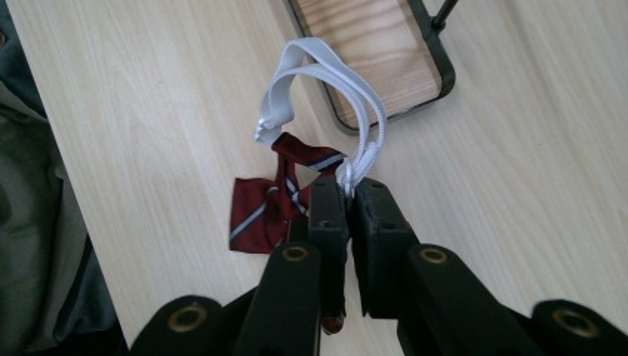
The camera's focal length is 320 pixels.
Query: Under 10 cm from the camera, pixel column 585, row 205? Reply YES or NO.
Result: NO
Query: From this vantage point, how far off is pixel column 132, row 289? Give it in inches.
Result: around 10.6 in
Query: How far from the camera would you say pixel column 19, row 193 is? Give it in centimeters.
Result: around 30.2 cm
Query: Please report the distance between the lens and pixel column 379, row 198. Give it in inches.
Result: around 3.5 in
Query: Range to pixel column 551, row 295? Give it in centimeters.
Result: around 26.9 cm
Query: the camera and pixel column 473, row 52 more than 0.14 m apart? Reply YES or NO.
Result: YES
